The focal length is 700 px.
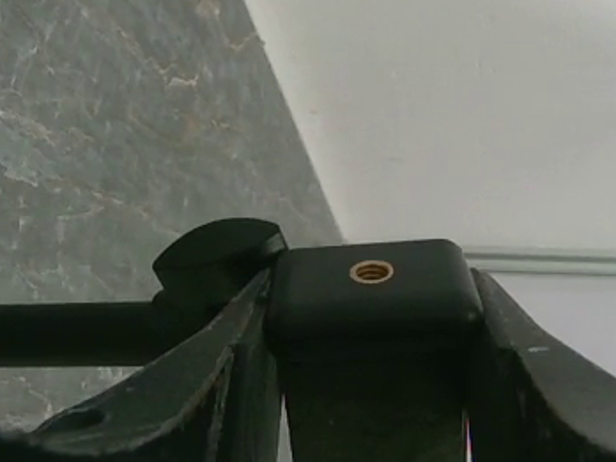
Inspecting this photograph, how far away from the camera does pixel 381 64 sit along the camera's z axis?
0.626 metres

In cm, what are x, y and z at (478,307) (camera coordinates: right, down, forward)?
(3.0, 1.3, 11.9)

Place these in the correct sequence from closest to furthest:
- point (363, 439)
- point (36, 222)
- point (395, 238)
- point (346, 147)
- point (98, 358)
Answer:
point (363, 439) → point (98, 358) → point (36, 222) → point (346, 147) → point (395, 238)

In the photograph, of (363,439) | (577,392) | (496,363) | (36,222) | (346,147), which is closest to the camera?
(577,392)

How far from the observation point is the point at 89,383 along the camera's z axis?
36.1cm

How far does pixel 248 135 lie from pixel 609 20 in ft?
1.007

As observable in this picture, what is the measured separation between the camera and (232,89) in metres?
0.522

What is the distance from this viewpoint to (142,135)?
403mm

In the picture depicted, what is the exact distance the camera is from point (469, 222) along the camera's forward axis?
850mm

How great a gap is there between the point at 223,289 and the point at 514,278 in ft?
2.616

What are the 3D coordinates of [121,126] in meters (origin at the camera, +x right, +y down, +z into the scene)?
(-0.098, -0.056, 0.381)

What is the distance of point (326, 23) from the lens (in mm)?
591

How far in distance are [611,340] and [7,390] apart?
730mm

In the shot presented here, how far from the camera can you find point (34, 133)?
12.44 inches

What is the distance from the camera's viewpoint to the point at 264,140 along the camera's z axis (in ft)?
1.946

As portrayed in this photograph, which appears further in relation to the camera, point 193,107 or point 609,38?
point 609,38

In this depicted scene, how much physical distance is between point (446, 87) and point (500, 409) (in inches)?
22.28

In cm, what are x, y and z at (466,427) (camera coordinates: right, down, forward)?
(3.0, 3.8, 13.2)

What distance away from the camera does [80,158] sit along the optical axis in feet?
1.139

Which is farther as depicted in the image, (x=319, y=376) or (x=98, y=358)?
(x=98, y=358)

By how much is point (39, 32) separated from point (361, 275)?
246 millimetres

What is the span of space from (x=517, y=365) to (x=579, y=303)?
0.835 m
